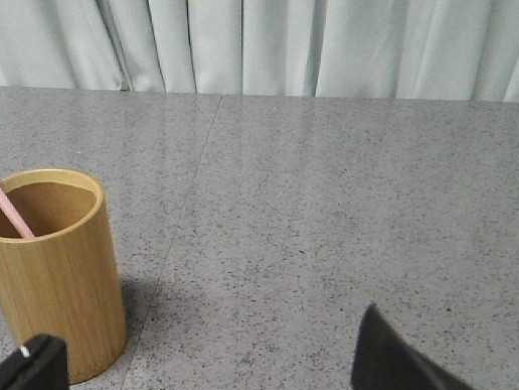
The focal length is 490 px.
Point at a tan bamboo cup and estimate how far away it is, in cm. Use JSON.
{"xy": [54, 281], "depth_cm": 29.8}
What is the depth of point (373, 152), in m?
0.600
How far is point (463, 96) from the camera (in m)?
0.701
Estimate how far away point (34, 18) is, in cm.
74.0
